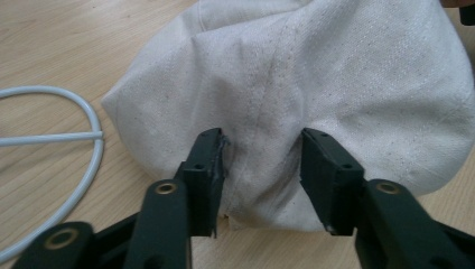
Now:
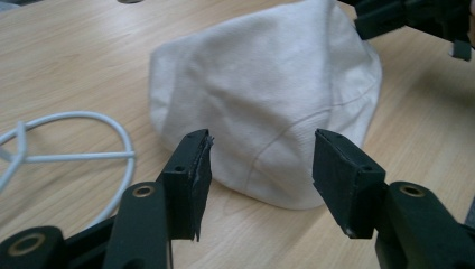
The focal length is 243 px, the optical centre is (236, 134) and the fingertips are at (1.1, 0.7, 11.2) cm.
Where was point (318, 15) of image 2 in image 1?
out of view
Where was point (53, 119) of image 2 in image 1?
[5, 95]
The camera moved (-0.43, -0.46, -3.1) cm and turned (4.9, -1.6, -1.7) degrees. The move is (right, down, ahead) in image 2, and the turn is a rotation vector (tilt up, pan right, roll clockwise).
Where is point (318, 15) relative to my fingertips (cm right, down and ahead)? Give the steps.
Match in image 1: out of view, so can't triangulate
Depth by eye ~ 18.4 cm
Right of the camera = (x - centre x) * depth / focal length = (318 - 236) * 18.4 / 243 = 6.2 cm
Down from the camera = (y - centre y) * depth / focal length = (15 - 134) * 18.4 / 243 = -9.0 cm
From the fingertips = (right, down, depth) - fingertips = (6.2, -9.0, 18.4) - (1.1, 0.7, 11.2) = (5.1, -9.7, 7.2) cm
Between the fingers? no
